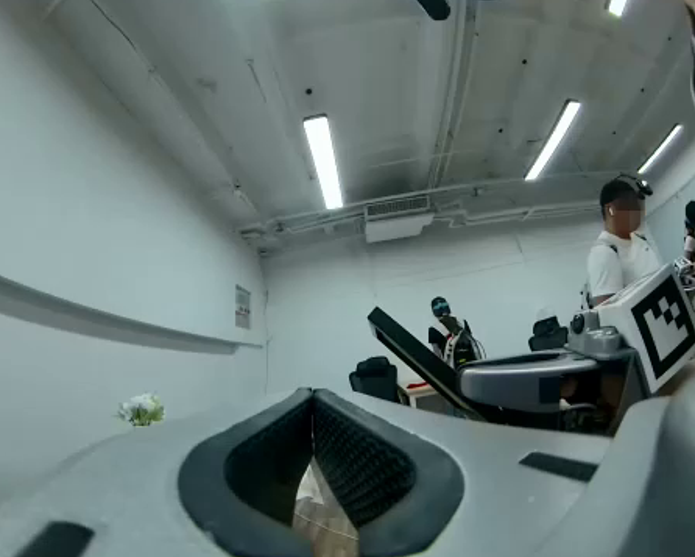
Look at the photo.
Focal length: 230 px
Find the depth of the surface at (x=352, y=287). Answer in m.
~3.41 meters
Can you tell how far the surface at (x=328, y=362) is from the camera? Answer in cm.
~314 centimeters
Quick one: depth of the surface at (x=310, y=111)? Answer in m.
~1.84 meters
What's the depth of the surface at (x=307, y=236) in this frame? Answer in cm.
~353 centimeters
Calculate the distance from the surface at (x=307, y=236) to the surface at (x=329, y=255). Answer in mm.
~446 millimeters
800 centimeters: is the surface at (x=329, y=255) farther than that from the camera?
No
